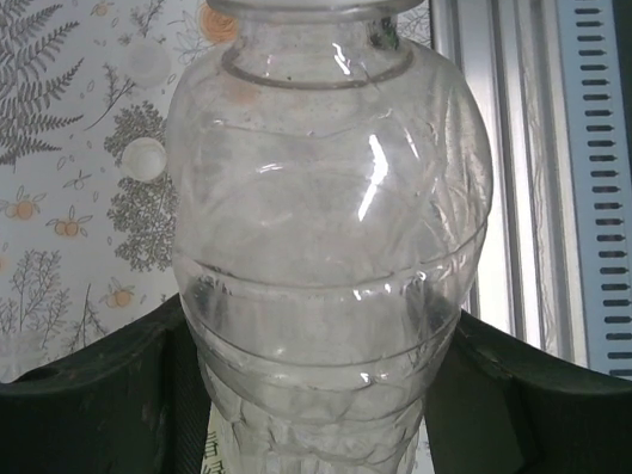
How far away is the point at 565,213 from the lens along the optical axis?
32.0 centimetres

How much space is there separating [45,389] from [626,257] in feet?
1.161

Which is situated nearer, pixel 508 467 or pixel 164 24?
pixel 508 467

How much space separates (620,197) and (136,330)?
0.335 m

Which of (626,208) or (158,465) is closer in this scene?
(158,465)

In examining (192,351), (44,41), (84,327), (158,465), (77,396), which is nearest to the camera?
(77,396)

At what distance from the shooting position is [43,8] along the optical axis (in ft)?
1.116

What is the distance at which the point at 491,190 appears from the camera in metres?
0.321

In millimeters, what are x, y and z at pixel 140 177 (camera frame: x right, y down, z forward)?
(-123, -42, 325)

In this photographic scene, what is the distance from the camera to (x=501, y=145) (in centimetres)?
32.6

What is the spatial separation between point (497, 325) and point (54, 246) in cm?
30.7

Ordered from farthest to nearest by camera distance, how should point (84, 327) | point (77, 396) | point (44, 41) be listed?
point (44, 41) > point (84, 327) > point (77, 396)

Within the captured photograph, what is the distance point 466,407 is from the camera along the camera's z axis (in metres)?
0.089

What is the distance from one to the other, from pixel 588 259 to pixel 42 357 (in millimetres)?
375

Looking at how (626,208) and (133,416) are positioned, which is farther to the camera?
(626,208)

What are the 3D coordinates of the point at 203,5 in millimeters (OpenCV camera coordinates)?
(-83, -171, 339)

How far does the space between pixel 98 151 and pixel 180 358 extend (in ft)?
0.883

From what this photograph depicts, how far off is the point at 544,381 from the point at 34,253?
0.341 metres

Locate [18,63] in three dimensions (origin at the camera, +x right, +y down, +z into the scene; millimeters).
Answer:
(-219, -127, 336)

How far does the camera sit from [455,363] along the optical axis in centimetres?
9.6

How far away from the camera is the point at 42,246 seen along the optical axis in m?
0.321

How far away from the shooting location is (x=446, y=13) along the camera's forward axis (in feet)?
1.105

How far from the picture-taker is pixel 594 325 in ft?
1.023
